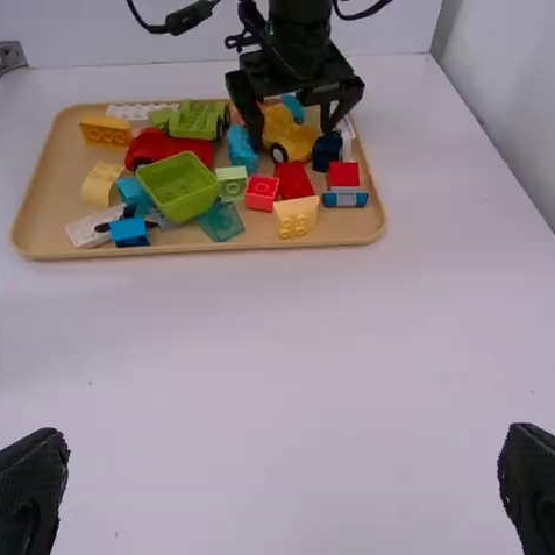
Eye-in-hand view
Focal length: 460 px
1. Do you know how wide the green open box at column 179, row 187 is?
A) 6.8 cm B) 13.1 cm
A
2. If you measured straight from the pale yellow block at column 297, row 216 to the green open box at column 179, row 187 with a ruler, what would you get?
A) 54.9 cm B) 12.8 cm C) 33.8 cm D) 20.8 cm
B
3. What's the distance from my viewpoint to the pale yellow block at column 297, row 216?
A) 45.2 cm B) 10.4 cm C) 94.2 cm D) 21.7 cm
A
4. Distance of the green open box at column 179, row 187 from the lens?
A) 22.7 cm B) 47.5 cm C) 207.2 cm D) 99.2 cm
B
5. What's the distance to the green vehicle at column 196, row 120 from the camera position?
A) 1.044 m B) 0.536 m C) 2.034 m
B
